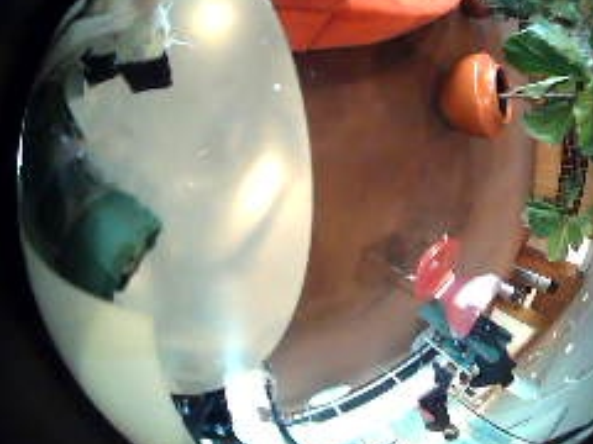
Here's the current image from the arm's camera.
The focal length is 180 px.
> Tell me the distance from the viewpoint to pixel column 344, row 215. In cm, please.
Approximately 113.5 cm
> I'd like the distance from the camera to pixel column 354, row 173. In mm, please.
Approximately 1043 mm
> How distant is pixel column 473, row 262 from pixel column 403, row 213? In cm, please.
Approximately 202.5 cm
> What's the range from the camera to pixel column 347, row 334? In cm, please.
Approximately 159.9 cm
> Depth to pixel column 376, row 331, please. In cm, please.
Approximately 173.3 cm
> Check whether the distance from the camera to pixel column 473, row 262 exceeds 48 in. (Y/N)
Y
